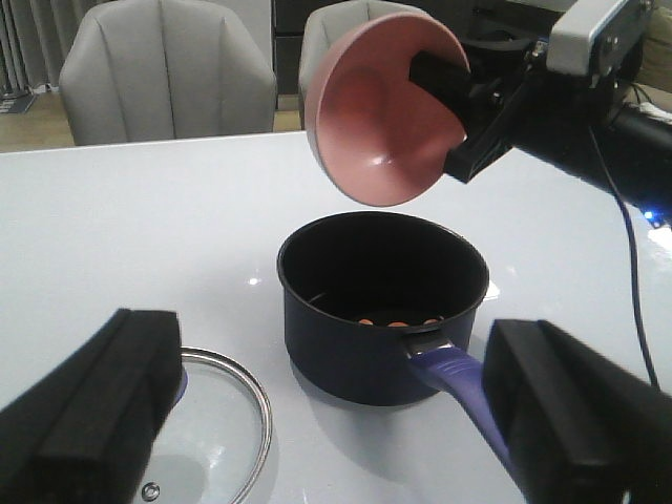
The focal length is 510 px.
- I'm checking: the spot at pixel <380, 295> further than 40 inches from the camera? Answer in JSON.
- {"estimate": false}
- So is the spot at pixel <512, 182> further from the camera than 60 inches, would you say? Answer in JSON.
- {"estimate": false}
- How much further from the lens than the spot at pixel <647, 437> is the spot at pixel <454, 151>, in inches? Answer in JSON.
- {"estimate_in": 10.0}
